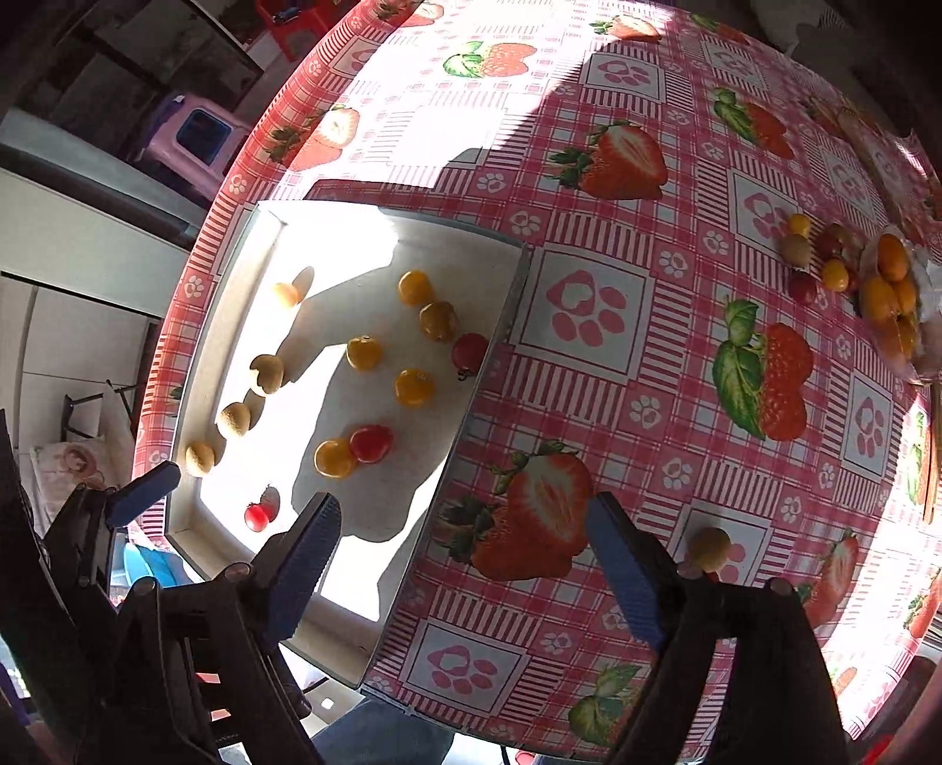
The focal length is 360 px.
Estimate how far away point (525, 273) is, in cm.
18.9
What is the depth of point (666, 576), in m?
0.068
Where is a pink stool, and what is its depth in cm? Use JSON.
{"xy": [214, 142], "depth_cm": 85.6}
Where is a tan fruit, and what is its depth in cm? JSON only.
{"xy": [266, 368], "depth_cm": 21.0}
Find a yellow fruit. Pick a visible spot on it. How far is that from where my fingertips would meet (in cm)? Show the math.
Where the fingertips would meet: at (465, 501), depth ≈ 12.9 cm
Yellow fruit: at (413, 383), depth ≈ 19.4 cm
Forward = object depth - fingertip depth = 19.4 - 12.9 = 6.5 cm
Right of the fingertips ≈ -2.7 cm
Down from the fingertips ≈ -4.6 cm
Distance = √(forward² + right² + down²) = √(6.5² + (-2.7)² + (-4.6)²) = 8.4 cm
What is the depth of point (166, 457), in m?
0.235
